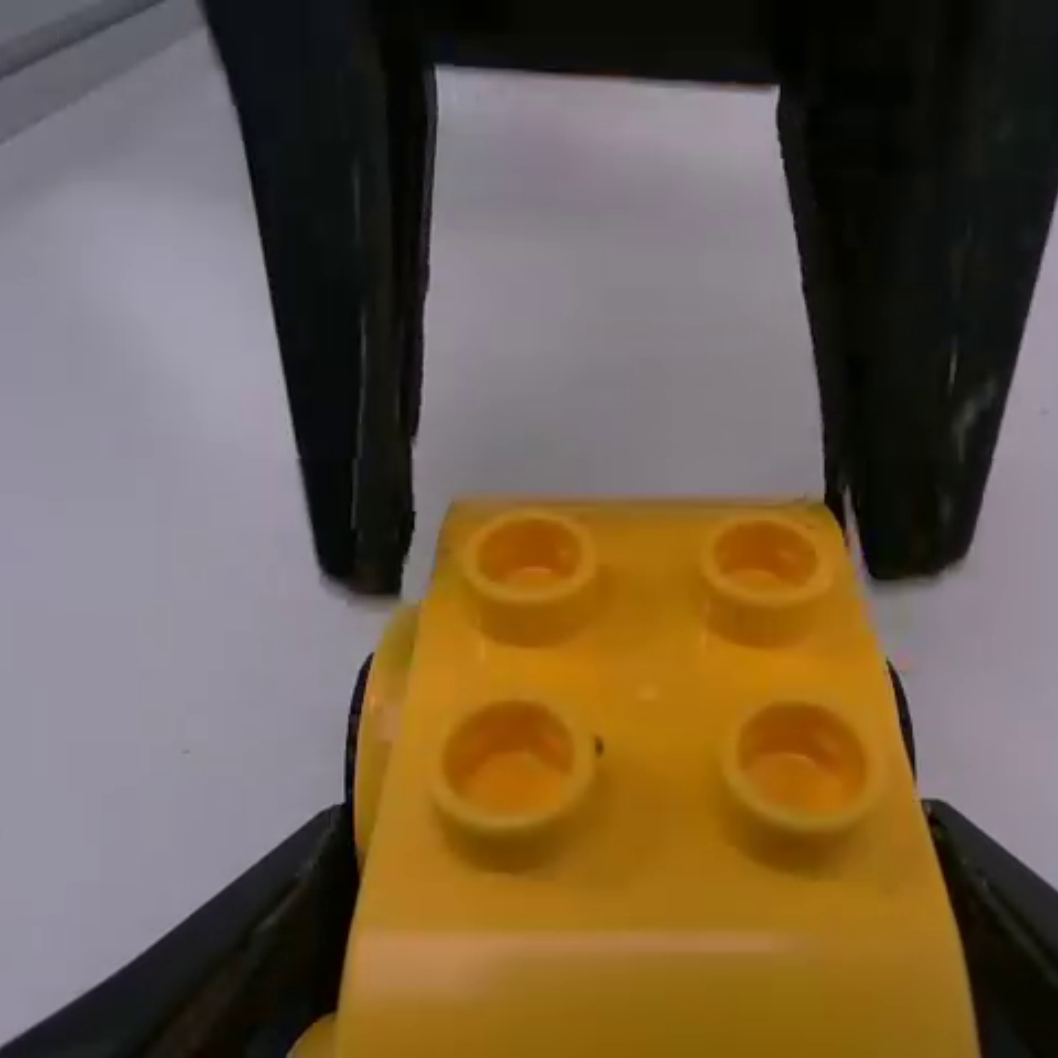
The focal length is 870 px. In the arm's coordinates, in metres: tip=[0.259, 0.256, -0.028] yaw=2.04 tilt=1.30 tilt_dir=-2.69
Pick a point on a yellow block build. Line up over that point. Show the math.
Yellow block build: pixel (642, 836)
Going straight down, the gripper lands at: (639, 856)
Gap right in the picture ~ -0.001 m
Gap up in the picture ~ -0.022 m (measured parallel to the ground, though from here the point appears above the landing spot)
Picture right, in the arm's axes = (cos(yaw), sin(yaw)) = (cos(2.04), sin(2.04)) = (-0.452, 0.892)
Picture up, in the arm's axes = (-sin(yaw), cos(yaw)) = (-0.892, -0.452)
Move = gap right * picture right + gap up * picture up = -0.001 * (-0.452, 0.892) + (-0.022) * (-0.892, -0.452) = (0.020, 0.009) m
New position = tip + move = (0.259, 0.256) + (0.020, 0.009) = (0.279, 0.265) m
Distance to move = sqrt(0.020**2 + 0.009**2) = 0.022 m
Lined up to begin with (within 0.02 m)? 0.022 >= 0.02, so no
